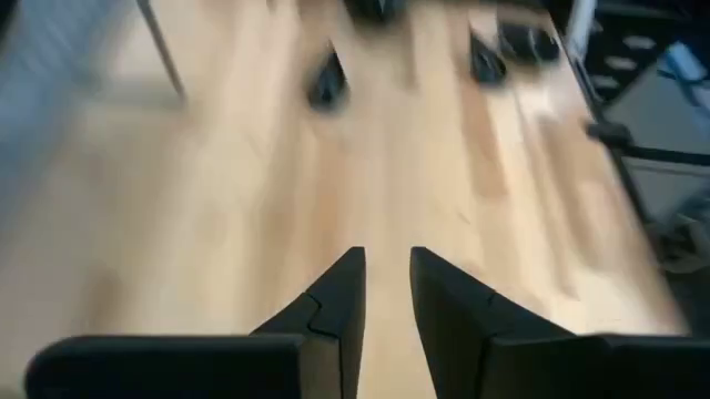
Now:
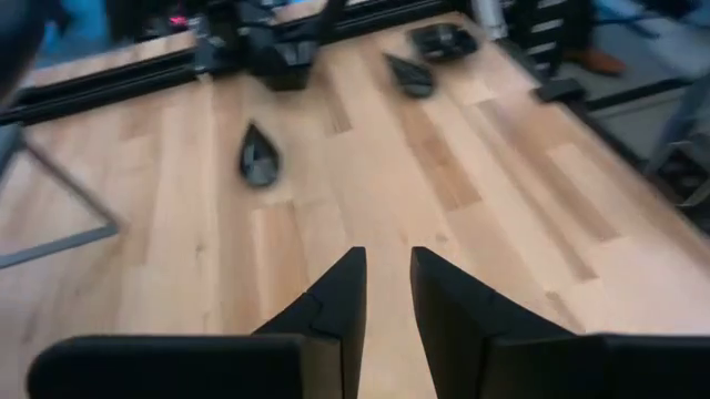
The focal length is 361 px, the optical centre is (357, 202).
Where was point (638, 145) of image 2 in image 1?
[652, 205]
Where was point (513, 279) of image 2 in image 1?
[508, 273]
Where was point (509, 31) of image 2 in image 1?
[586, 55]
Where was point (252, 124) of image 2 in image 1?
[332, 47]
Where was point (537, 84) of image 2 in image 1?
[590, 117]
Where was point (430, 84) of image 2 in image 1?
[500, 76]
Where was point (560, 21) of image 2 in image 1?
[635, 65]
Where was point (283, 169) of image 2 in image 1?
[346, 103]
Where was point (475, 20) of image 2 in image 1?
[564, 31]
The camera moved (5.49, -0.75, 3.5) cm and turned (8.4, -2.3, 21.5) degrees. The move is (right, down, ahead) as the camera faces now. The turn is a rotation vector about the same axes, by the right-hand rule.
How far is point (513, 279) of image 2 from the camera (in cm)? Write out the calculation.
Same point in image 1: (508, 273)
Lens distortion: small
With the camera's turn undone = (508, 273) rotated by (-8.4, 2.3, -21.5) degrees = (556, 263)
Parallax in x = 556 − 513 = 43 px
Pixels from centre = 556 − 357 = 199 px
Depth = (focal length × move right − pixels from centre × move ahead) / parallax = (361 × 5.49 − 199 × 3.5) / 43 = (1981.89 − 696.5) / 43 = 1285.39 / 43 = 29.9 cm
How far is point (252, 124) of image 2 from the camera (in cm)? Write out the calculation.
Same point in image 1: (332, 47)
Lens distortion: small
With the camera's turn undone = (332, 47) rotated by (-8.4, 2.3, -21.5) degrees = (304, 122)
Parallax in x = 304 − 252 = 52 px
Pixels from centre = 304 − 357 = -53 px
Depth = (focal length × move right − pixels from centre × move ahead) / parallax = (361 × 5.49 − (-53) × 3.5) / 52 = (1981.89 − (-185.5)) / 52 = 2167.39 / 52 = 41.7 cm
